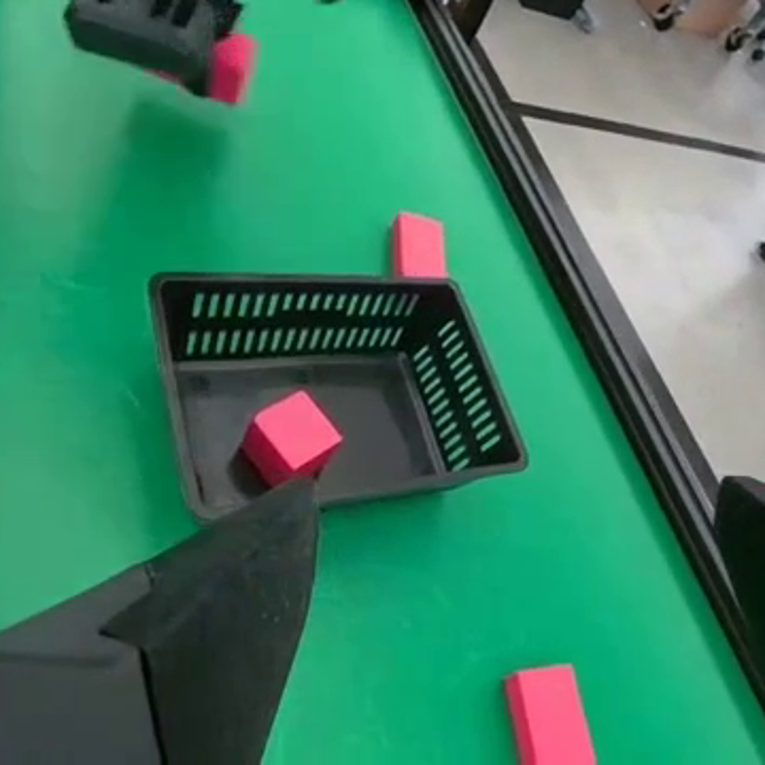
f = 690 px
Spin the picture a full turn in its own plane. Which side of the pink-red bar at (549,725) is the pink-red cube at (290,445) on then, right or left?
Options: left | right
left

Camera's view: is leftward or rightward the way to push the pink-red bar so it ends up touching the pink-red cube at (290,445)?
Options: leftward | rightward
leftward

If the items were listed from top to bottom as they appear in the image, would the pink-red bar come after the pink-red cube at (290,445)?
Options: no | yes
yes

